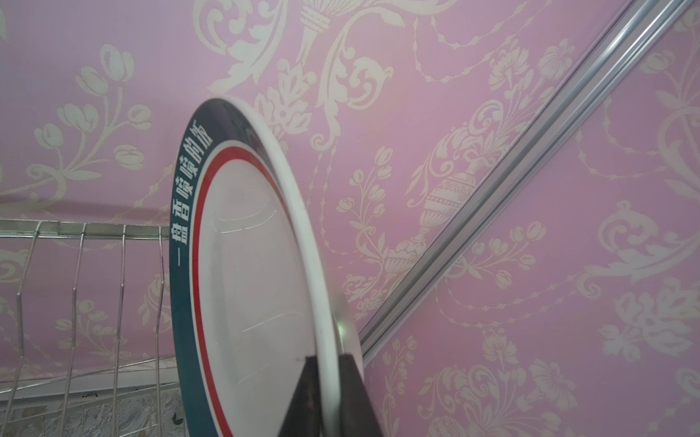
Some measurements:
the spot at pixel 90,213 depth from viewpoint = 26.2 cm
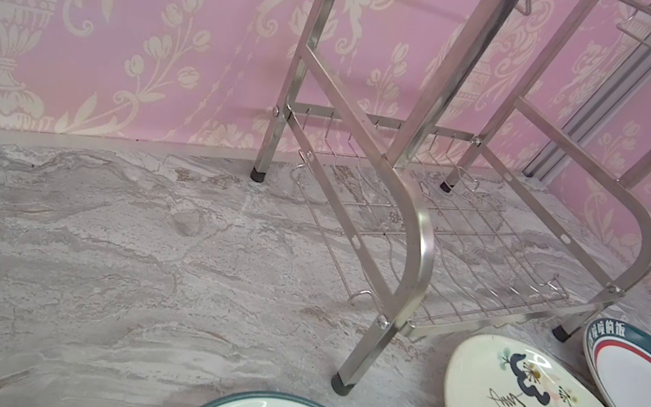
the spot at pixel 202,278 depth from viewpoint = 34.1 cm
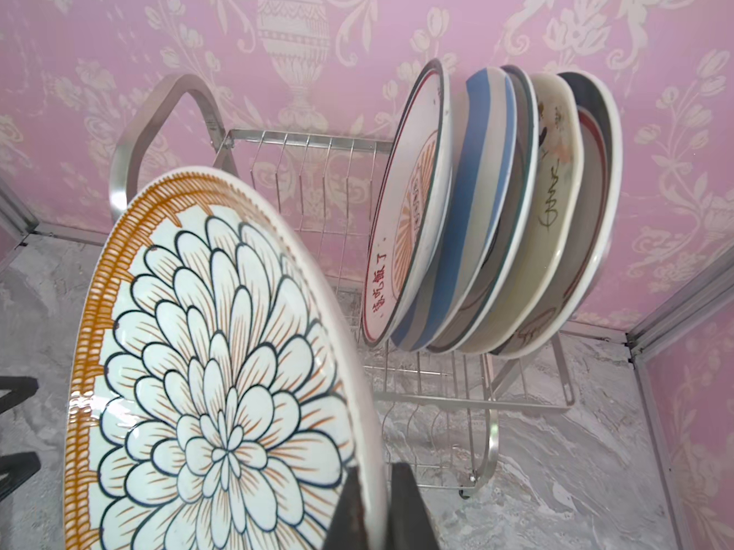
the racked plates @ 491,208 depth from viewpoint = 19.7 cm
